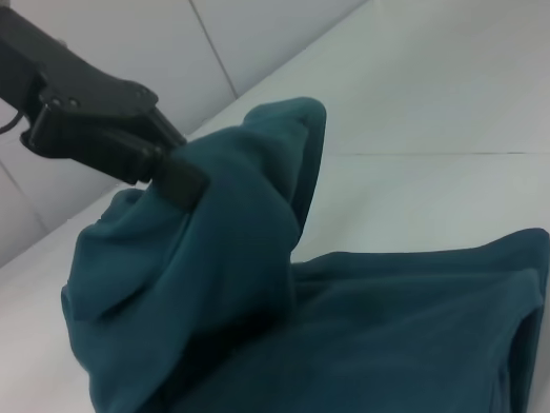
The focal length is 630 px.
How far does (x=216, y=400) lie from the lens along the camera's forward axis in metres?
0.417

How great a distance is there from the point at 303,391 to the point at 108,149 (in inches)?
7.48

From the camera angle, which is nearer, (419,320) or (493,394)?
(493,394)

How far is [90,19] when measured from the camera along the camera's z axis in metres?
0.995

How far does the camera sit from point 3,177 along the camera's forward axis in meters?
0.950

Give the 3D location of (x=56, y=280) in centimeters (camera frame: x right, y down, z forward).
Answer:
(-26.1, 8.8, 76.4)

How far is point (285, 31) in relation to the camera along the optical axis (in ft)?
3.952

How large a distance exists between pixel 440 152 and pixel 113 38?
61.7 cm

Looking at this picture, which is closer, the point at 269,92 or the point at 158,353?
the point at 158,353

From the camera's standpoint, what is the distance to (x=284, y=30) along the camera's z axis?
1203 mm

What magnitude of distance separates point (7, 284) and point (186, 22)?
527 millimetres

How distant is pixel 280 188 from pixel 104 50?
70.2 cm

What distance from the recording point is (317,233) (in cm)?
58.4

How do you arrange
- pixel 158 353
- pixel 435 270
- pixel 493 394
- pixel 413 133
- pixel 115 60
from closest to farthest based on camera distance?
pixel 493 394
pixel 158 353
pixel 435 270
pixel 413 133
pixel 115 60

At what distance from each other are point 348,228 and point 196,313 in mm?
219

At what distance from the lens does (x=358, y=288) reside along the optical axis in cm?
45.3

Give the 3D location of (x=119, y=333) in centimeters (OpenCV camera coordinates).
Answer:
(-9.2, 7.5, 37.7)

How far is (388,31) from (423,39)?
5.20 inches

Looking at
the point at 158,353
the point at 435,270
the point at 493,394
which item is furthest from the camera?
the point at 435,270

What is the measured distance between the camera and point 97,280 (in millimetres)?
371

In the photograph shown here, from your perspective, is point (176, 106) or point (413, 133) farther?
point (176, 106)

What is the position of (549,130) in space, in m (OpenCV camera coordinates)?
(0.241, -0.067, 0.565)

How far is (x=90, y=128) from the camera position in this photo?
388 millimetres
